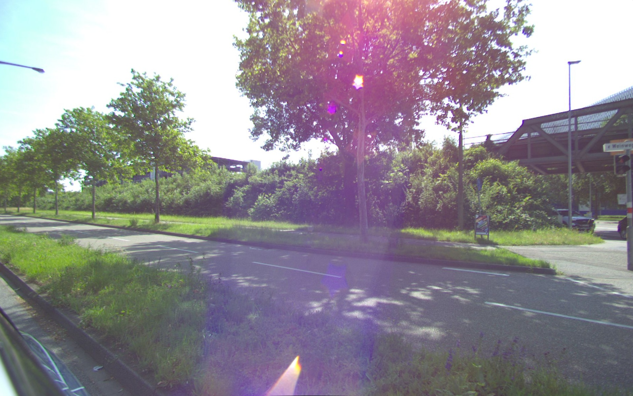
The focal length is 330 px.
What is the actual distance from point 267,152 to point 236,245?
1349 cm

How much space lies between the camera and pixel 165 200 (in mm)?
46654

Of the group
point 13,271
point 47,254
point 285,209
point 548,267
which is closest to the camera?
point 13,271

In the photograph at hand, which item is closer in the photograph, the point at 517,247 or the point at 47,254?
the point at 47,254

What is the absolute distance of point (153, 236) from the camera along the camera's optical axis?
19.0m

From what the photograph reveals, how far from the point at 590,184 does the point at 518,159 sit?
41.7 m

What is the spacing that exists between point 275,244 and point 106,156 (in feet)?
90.7

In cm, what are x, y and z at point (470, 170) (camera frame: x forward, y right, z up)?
(2562, 1239, 198)

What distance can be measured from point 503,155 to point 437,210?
36.1 ft

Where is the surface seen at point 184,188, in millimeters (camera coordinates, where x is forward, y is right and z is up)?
(50888, -19732, 1316)

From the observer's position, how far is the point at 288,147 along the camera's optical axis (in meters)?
26.9

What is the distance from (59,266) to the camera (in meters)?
6.21

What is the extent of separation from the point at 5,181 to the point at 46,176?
90.9 feet

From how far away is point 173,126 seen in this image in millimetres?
24137

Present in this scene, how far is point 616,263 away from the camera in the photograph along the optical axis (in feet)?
32.3

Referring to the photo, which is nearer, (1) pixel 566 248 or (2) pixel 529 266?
(2) pixel 529 266

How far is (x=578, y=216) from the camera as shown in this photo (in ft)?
78.4

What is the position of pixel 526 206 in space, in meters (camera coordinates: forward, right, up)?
(20.33, 13.30, -0.55)

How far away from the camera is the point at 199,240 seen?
16872 mm

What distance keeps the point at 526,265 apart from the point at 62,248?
40.8 ft

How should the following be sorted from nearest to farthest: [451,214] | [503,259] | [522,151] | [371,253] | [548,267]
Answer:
1. [548,267]
2. [503,259]
3. [371,253]
4. [451,214]
5. [522,151]

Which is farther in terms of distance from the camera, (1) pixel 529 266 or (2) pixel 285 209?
(2) pixel 285 209

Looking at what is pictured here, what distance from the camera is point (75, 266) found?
6.48 meters
